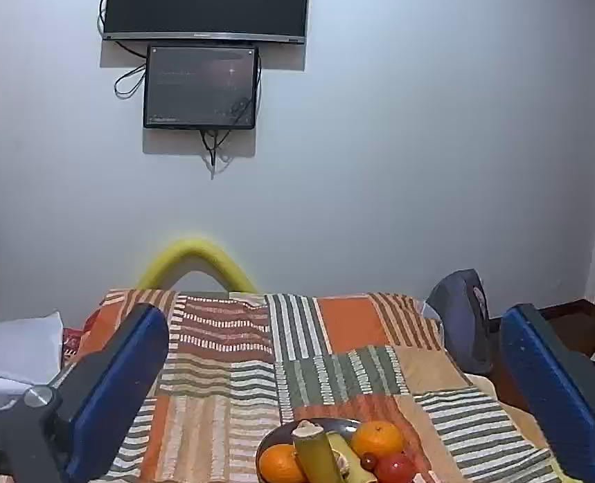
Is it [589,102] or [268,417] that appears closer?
[268,417]

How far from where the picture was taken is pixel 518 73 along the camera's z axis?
1.625 m

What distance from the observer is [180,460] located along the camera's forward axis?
1.594ft

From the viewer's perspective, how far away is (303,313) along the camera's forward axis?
88.3 centimetres

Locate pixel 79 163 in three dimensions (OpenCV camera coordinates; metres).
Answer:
(-0.815, -0.264, 1.416)

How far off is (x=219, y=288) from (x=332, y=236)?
1.583 feet

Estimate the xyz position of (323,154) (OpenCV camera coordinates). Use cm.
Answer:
(9.8, -32.6, 157.5)

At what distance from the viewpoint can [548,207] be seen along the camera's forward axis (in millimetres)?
1855

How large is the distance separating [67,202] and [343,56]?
1.185 m

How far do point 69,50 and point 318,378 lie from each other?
1402 mm

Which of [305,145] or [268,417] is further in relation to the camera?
[305,145]

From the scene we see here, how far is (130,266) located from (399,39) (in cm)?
136.9

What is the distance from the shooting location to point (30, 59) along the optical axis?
49.97 inches

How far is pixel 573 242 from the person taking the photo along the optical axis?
1.960 metres

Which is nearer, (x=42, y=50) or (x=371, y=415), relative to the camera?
(x=371, y=415)

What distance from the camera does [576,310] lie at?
2.063 metres

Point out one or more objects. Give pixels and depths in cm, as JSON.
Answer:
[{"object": "yellow foam arch", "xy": [194, 259], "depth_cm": 156.6}, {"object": "backpack", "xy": [463, 317], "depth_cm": 159.4}, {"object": "red tomato", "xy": [395, 470], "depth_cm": 44.5}]

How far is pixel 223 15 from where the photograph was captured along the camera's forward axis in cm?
130.0
